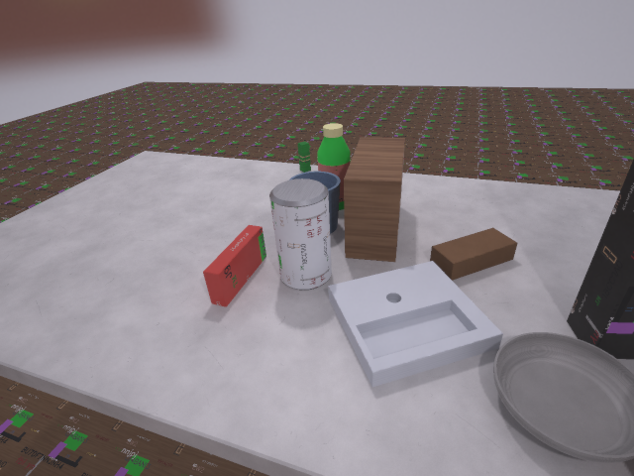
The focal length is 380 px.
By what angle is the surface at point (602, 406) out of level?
about 0°

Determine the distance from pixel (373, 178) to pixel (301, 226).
about 0.108 m

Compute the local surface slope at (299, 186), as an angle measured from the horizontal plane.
about 0°

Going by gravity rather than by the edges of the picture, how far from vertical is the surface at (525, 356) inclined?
about 52°

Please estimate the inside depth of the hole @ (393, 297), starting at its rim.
about 0.011 m

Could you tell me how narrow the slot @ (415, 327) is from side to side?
about 0.044 m

